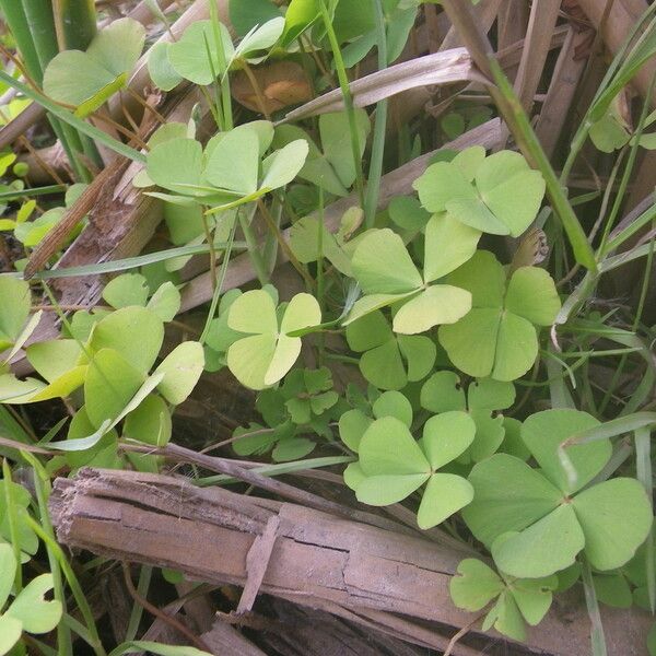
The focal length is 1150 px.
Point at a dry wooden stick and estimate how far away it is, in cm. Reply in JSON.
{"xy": [74, 215], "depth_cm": 43.5}
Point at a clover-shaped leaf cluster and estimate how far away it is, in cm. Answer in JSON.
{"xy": [557, 504], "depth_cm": 34.2}
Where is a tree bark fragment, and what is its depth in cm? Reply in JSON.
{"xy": [300, 557], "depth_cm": 36.3}
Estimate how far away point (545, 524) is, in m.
0.338
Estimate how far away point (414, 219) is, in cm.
38.7
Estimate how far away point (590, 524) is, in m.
0.334
